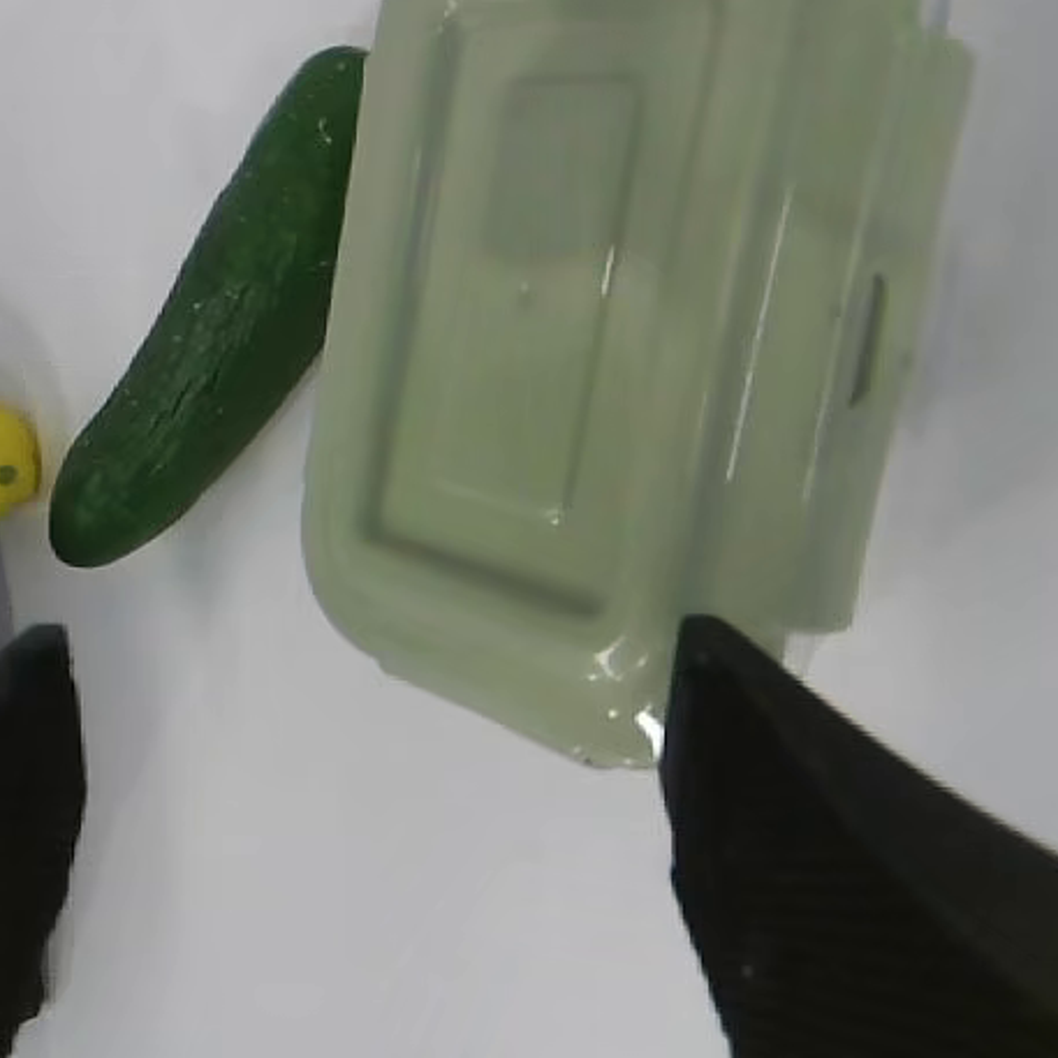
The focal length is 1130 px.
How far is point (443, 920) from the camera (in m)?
0.28
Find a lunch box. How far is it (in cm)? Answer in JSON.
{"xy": [623, 320], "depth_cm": 17.6}
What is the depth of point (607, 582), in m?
0.18
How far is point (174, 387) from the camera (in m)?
0.30
